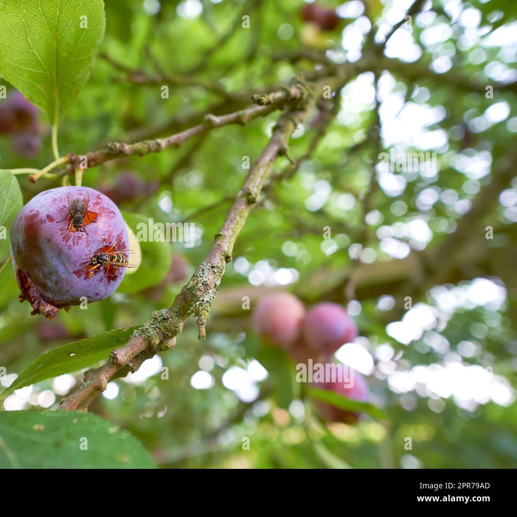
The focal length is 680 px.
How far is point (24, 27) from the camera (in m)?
0.229
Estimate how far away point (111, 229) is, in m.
0.216
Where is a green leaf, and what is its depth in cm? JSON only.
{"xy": [41, 444], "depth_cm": 17.9}
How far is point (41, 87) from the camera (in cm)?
25.5
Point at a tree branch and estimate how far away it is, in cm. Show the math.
Position in the image: (211, 262)
Edges: (79, 409), (318, 88)
Span in the image = √((318 − 79)² + (409 − 88)²) = 400 px
Actual span ≈ 11.0 cm
Distance = focal length × actual span ÷ span in the image = 680 × 11.0 ÷ 400 = 18.7 cm
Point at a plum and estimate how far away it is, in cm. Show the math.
Position in the image: (66, 248)
Edges: (39, 313), (90, 189)
Span in the image = √((90 − 39)² + (313 − 189)²) = 134 px
Actual span ≈ 4.2 cm
Distance = focal length × actual span ÷ span in the image = 680 × 4.2 ÷ 134 = 21.3 cm
